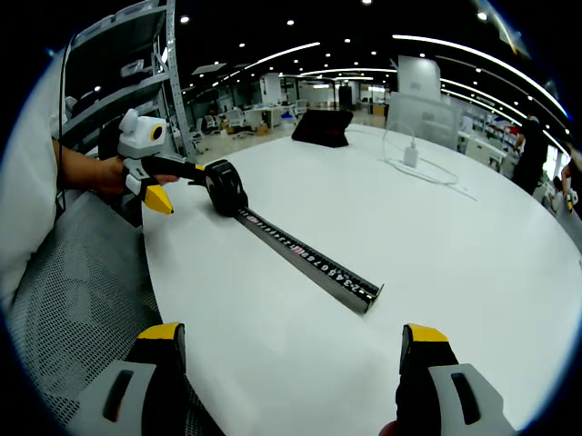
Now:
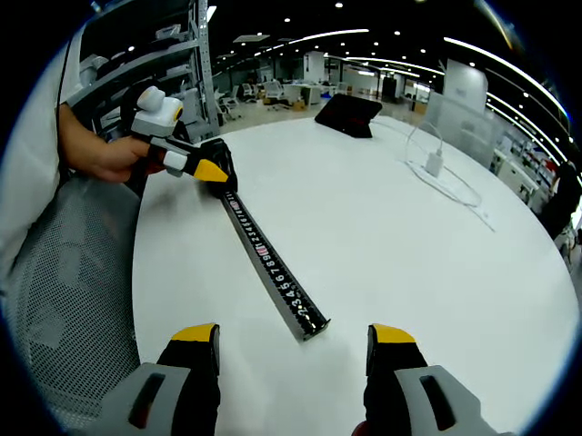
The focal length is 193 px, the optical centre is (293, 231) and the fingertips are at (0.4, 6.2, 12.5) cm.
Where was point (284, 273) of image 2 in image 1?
[326, 263]
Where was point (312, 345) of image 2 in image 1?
[371, 315]
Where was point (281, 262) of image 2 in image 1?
[320, 255]
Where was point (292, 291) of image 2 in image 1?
[340, 275]
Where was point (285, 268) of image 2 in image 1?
[326, 258]
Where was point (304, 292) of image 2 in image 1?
[351, 273]
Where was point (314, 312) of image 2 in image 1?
[366, 285]
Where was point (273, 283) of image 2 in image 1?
[321, 273]
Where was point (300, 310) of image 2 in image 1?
[353, 287]
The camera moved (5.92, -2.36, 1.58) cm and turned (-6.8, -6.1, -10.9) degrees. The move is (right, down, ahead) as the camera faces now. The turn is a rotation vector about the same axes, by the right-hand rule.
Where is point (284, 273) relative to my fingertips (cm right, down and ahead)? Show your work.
In image 1: (326, 263)
Lens distortion: small
Corrected for the turn = (326, 263) rotated by (6.8, 6.1, 10.9) degrees = (342, 248)
Parallax in x = 342 − 284 = 58 px
Pixels from centre = 342 − 293 = 49 px
Depth = (focal length × move right − pixels from centre × move ahead) / parallax = (193 × 5.92 − 49 × 1.58) / 58 = (1142.56 − 77.42) / 58 = 1065.14 / 58 = 18.4 cm
Right of the camera = (x − centre x) × depth / focal length = (284 − 293) × 18.4 / 193 = -0.9 cm
Down from the camera = (y − centre y) × depth / focal length = (273 − 231) × 18.4 / 193 = 4.0 cm
From the fingertips = (right, down, depth) − fingertips = (-0.9, 4.0, 18.4) − (0.4, 6.2, 12.5) = (-1.3, -2.2, 5.9) cm
Is that point where the fingertips would close? no
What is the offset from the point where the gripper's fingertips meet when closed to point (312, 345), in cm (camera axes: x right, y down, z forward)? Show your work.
In image 1: (371, 315)
Lens distortion: too large to triangulate
Estimated depth ≈ 14.4 cm
Right of the camera ≈ 1.6 cm
Down from the camera ≈ 9.8 cm
From the fingertips = (right, down, depth) − fingertips = (1.6, 9.8, 14.4) − (0.4, 6.2, 12.5) = (1.2, 3.6, 1.9) cm
Is that point where the fingertips would close? no
